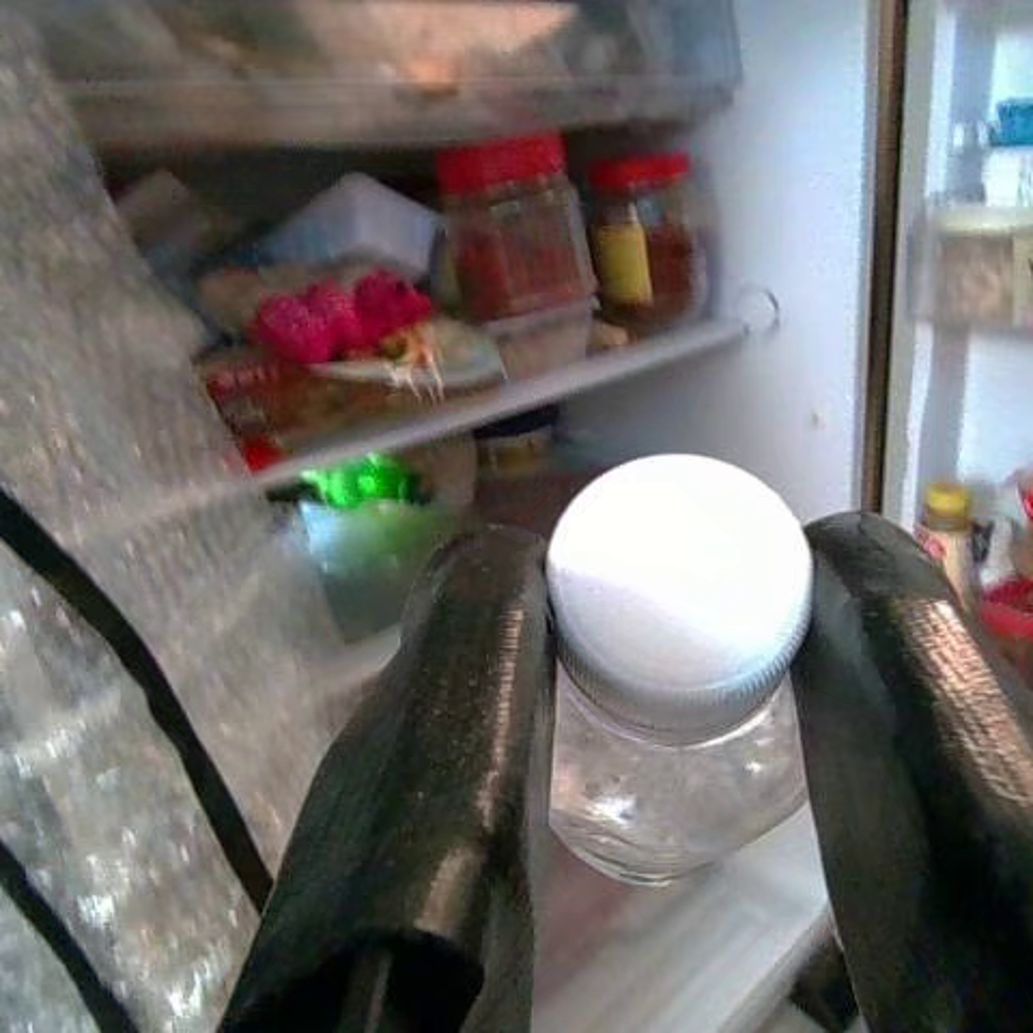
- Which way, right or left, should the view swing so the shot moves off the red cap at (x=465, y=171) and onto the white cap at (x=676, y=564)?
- right
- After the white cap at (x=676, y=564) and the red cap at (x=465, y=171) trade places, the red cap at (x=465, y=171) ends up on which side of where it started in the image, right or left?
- right
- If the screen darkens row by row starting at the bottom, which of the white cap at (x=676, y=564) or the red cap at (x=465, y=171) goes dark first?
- the white cap
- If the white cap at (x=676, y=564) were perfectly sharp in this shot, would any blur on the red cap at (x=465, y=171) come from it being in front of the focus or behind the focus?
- behind the focus
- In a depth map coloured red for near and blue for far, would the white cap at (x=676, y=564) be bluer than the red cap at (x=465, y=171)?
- no
